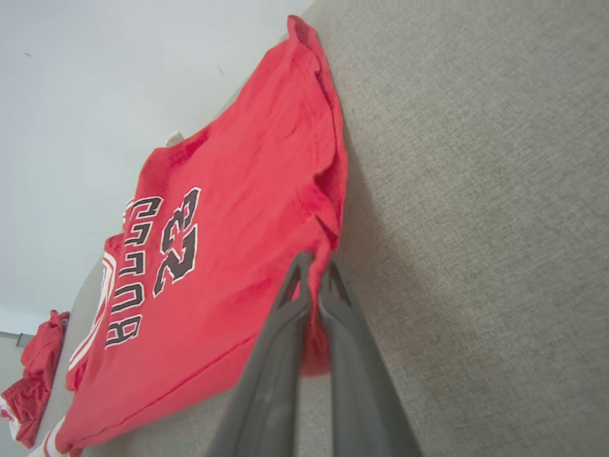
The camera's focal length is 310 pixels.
[INFO] the red cloth at pixel (225, 241) / pixel (32, 68) distance: 600mm.
[INFO] d(pixel (173, 102), pixel (251, 163)): 463mm.
[INFO] the red cloth at pixel (225, 241) depth value: 227mm.
[INFO] measured depth of pixel (316, 165): 190mm.
[INFO] range pixel (404, 279) to pixel (8, 86): 769mm.
[INFO] 3D dist pixel (236, 211) to pixel (316, 165): 75mm.
[INFO] distance to pixel (236, 211) minus distance to pixel (404, 279): 93mm.
[INFO] pixel (173, 102) z distance from camera: 622mm.
